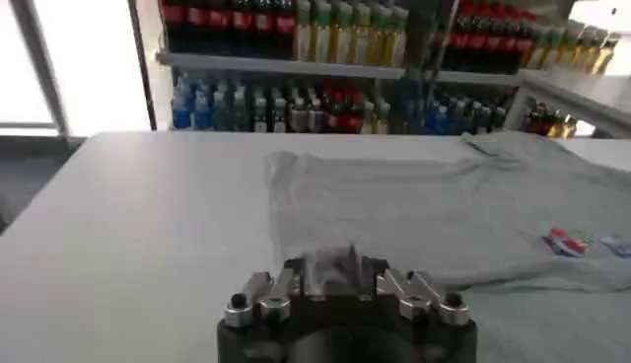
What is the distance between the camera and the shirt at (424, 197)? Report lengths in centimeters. 39.1 cm
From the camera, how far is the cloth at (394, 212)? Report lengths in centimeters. 35.7 cm
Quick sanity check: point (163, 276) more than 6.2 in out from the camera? Yes
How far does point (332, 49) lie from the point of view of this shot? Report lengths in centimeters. 118.2 cm
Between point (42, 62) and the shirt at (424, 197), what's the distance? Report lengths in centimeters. 190.5 cm
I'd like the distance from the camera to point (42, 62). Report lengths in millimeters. 1519 mm
